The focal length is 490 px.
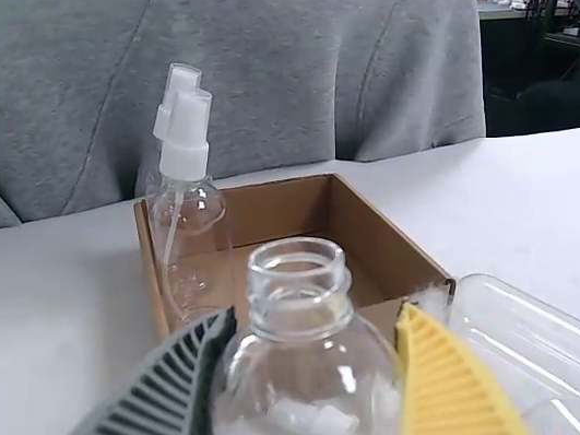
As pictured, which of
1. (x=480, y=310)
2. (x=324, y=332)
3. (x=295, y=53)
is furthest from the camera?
(x=295, y=53)

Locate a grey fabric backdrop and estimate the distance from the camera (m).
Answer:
(267, 61), 0.424 m

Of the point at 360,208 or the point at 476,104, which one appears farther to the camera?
the point at 476,104

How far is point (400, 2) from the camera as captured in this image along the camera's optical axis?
42.3 centimetres

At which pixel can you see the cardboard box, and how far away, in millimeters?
[375, 237], 337 millimeters

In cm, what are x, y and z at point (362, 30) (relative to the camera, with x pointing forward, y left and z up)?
(43.0, -6.2, 16.2)

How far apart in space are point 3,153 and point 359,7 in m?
0.308

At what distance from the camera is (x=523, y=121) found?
5.122 feet

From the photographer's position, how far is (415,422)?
84mm

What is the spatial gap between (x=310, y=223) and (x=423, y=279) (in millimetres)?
134

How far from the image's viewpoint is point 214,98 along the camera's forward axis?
16.79 inches

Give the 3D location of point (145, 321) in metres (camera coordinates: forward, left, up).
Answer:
(0.307, 0.090, -0.065)

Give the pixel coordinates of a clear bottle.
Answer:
[298,345]

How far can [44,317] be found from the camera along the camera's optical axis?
31.1cm

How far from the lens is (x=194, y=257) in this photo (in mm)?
272

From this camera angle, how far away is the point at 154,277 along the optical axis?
25.8 cm

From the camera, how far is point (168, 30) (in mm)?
372

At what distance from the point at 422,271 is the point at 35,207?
320 mm

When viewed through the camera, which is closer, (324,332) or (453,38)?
(324,332)

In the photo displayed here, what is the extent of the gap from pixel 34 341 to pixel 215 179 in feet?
0.746
